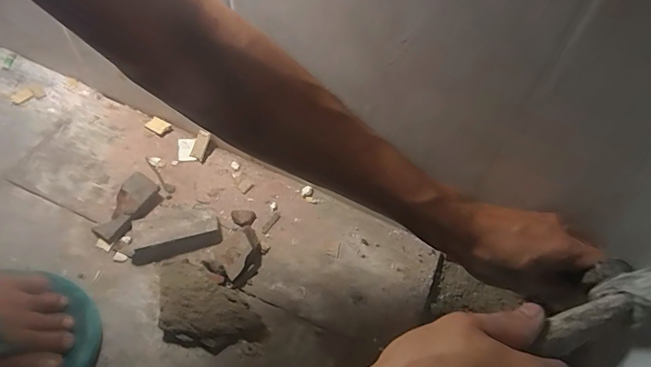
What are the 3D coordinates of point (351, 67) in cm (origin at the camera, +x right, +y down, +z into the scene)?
(2.2, -9.5, 35.4)

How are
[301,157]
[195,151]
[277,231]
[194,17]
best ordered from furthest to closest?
[195,151]
[277,231]
[301,157]
[194,17]

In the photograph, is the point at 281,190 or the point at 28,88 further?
the point at 28,88

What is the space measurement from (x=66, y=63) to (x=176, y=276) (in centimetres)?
36.2

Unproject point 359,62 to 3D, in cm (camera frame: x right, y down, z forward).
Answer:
(2.7, -9.8, 34.9)

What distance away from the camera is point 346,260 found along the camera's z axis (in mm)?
478

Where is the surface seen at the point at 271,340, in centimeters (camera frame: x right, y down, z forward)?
(-5.3, 15.4, 42.3)

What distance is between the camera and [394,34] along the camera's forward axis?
323mm

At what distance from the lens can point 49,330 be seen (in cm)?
39.3

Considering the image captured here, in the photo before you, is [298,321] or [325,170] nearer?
[325,170]

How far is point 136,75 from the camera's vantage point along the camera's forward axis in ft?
0.900

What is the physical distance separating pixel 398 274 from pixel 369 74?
0.752 feet

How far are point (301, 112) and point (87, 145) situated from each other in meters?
0.378

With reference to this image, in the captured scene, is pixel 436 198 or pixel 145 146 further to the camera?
pixel 145 146

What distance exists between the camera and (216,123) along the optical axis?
11.80 inches

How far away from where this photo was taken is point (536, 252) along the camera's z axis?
1.088ft

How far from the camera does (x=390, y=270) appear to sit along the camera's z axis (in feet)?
1.558

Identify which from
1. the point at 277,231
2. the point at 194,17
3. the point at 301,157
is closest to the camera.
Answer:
the point at 194,17

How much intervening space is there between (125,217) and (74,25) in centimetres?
26.9

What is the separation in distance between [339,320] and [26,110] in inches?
19.37

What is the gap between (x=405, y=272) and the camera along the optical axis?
47.4 centimetres

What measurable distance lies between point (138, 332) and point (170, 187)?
16.8 centimetres

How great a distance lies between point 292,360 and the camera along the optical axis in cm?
41.3
